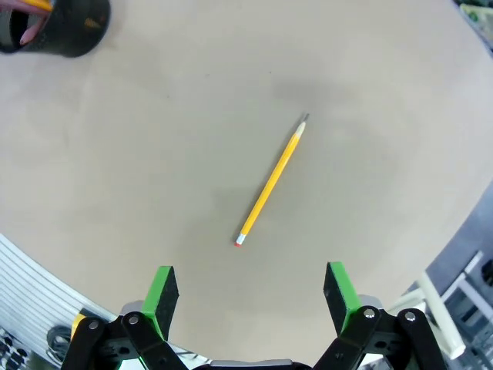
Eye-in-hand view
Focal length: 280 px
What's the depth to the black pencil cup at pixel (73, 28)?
177 millimeters
